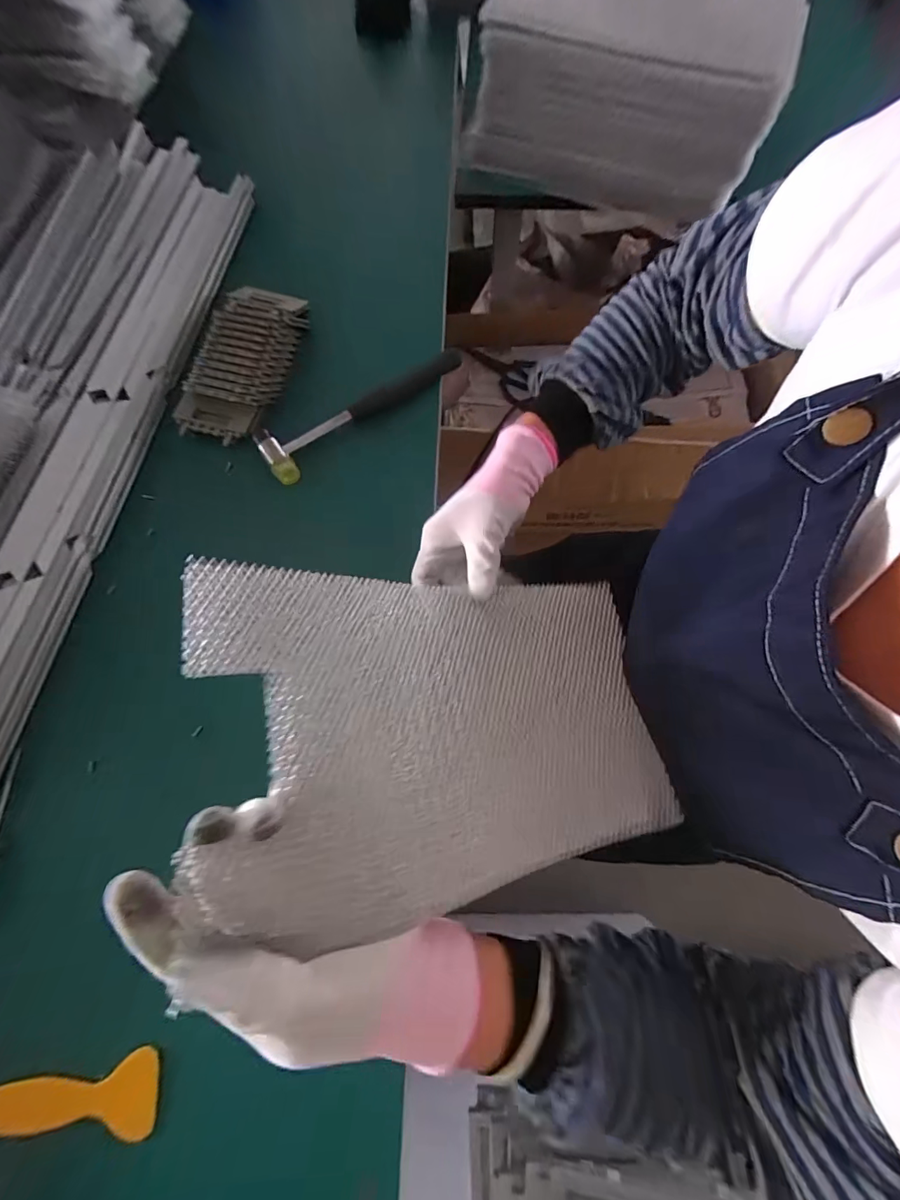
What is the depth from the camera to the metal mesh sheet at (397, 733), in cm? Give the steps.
Edge pixels: (185, 834), (653, 831)
Actual size parallel to the image plane ≈ 31.0 cm
Size in pixels = √((653 − 185)² + (834 − 831)²) = 468 px
Focal length ≈ 430 px
Depth = focal length × actual size ÷ size in pixels = 430 × 31.0 ÷ 468 = 28.5 cm
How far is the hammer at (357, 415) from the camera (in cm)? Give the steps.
Edge pixels: (258, 454), (461, 363)
Actual size parallel to the image plane ≈ 23.9 cm
Size in pixels = √((461 − 258)² + (454 − 363)²) = 222 px
Depth = focal length × actual size ÷ size in pixels = 430 × 23.9 ÷ 222 = 46.3 cm
